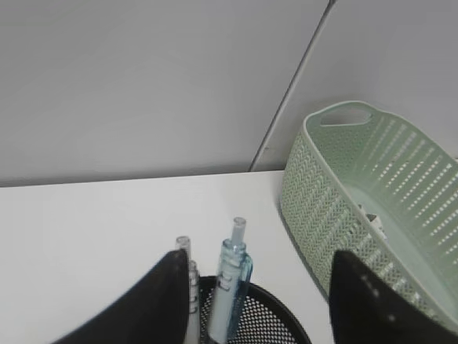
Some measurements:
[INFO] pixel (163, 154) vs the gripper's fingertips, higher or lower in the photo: higher
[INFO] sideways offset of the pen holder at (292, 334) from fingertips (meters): 0.016 to the right
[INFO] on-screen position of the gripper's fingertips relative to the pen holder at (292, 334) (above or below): above
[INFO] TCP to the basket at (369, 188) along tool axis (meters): 0.283
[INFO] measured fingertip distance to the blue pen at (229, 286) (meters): 0.038
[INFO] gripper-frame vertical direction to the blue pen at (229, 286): down
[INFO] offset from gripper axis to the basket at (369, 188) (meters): 0.124 to the right / 0.091 down
